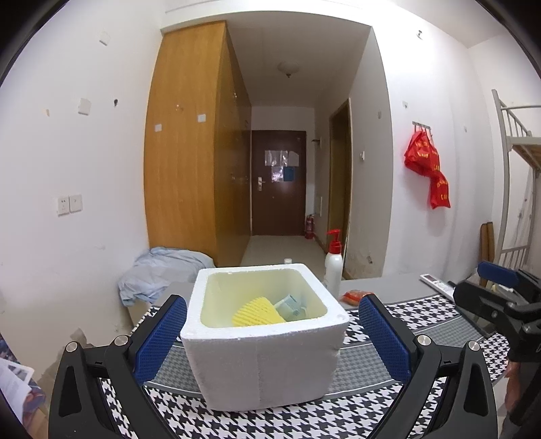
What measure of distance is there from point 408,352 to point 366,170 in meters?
1.924

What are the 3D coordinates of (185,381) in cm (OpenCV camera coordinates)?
(-14.5, 24.4, 26.1)

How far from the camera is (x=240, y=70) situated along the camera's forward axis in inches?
81.48

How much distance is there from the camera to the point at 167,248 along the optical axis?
1.484m

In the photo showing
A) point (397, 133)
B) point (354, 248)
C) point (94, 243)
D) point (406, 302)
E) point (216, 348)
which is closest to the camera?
point (216, 348)

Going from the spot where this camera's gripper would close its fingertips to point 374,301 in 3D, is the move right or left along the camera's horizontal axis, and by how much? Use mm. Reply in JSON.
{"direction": "right", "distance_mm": 54}

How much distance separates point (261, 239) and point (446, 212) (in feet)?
9.899

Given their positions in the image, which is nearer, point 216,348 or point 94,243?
point 216,348

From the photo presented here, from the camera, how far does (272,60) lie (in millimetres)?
1833

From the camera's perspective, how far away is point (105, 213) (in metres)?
0.946

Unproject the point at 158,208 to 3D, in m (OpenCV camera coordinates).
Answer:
(-0.875, -0.203, 1.419)

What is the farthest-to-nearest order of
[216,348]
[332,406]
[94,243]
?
[94,243] → [332,406] → [216,348]

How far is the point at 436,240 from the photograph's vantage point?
4.506 ft

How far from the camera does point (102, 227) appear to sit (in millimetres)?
920

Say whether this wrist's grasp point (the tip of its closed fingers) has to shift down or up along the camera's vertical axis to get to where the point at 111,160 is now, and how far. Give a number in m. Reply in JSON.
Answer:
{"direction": "up", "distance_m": 0.492}

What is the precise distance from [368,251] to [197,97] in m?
1.891

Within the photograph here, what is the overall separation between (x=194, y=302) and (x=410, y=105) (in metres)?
1.831

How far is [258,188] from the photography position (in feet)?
12.741

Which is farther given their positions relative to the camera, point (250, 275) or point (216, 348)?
point (250, 275)

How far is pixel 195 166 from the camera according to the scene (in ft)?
4.428

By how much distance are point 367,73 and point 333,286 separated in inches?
77.29

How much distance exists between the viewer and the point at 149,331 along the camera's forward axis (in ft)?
0.236

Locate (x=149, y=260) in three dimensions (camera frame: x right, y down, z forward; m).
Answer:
(-0.896, 0.184, 1.322)

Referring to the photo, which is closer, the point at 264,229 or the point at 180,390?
the point at 180,390

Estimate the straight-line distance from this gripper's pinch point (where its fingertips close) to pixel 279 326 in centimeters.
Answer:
8.6

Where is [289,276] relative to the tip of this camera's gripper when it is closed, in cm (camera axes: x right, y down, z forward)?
(2.9, 3.3, 20.6)

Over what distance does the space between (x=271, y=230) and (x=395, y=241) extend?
112.63 inches
